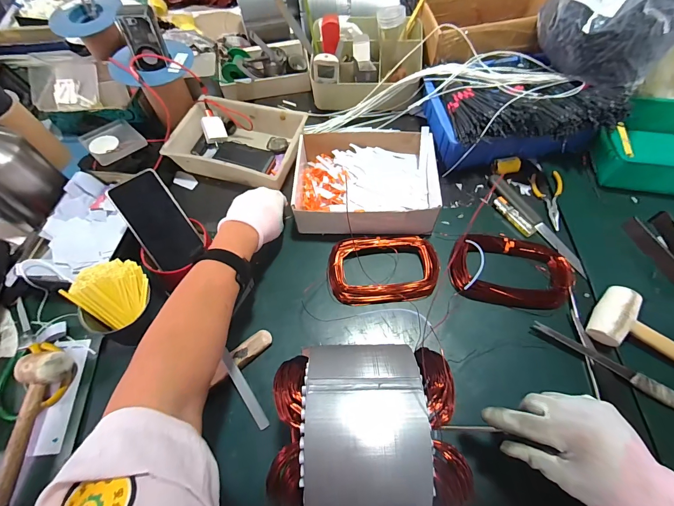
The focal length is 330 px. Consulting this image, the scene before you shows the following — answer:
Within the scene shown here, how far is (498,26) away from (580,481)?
2.419 ft

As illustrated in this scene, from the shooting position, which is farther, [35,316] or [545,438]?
[35,316]

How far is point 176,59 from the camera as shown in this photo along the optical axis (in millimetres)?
636

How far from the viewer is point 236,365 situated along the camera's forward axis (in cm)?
47.2

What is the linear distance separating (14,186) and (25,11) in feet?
2.070

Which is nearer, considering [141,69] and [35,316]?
[35,316]

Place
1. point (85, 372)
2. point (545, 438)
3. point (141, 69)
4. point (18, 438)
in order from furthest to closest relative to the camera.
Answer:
point (141, 69) > point (85, 372) > point (18, 438) > point (545, 438)

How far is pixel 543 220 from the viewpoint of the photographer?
58.6cm

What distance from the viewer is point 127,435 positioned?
0.794ft

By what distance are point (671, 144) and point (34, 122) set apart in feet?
4.076

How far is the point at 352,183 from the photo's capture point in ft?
1.929

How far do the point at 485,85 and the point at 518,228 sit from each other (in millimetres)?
275

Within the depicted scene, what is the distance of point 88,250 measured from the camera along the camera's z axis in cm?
55.2

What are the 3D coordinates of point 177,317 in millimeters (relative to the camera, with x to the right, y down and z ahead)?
(-162, 65, 333)

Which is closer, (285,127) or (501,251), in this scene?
(501,251)

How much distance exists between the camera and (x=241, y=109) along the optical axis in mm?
678

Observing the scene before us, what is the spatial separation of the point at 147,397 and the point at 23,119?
2.161ft

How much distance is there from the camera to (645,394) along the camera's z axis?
1.469ft

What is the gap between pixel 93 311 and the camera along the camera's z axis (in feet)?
1.543

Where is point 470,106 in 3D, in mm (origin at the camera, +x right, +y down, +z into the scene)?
(238, -261, 587)

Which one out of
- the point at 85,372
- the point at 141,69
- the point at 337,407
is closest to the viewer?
the point at 337,407

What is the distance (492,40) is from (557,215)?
373mm

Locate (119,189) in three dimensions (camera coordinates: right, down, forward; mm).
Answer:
(-330, -97, 500)
